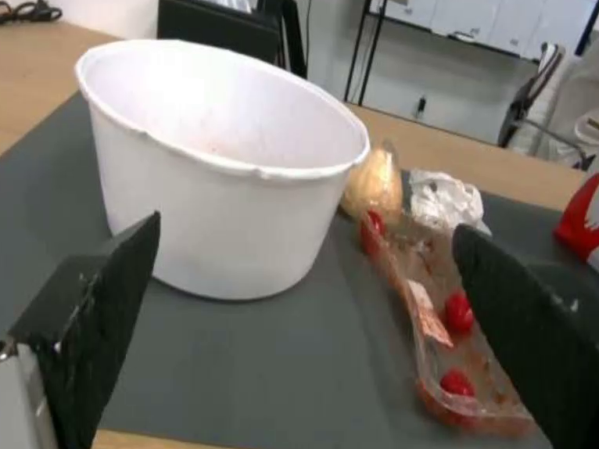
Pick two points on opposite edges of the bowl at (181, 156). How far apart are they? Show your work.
Actual size ≈ 17.6 cm
Edges: (89, 112), (329, 227)
Apparent size = √((329 - 89)² + (227 - 112)²) = 266 px
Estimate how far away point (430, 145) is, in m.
0.719
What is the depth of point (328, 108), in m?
0.362
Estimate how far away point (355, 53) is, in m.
2.687
